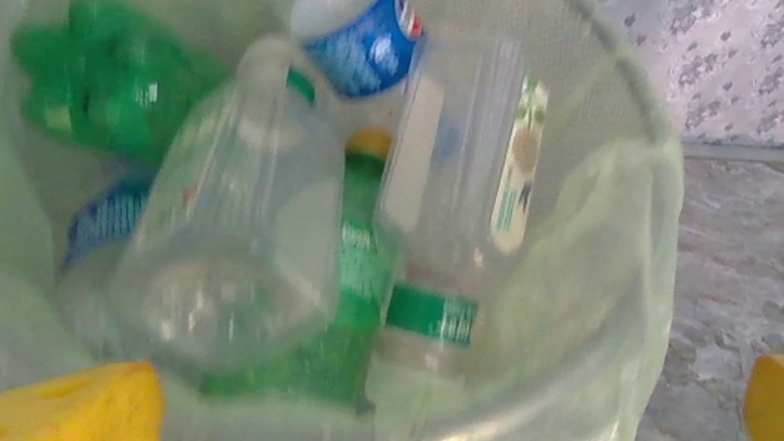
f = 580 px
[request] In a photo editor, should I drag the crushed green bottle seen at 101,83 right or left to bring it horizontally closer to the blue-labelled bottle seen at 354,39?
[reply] right
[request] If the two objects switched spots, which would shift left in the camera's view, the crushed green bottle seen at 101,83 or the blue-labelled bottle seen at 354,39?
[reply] the blue-labelled bottle
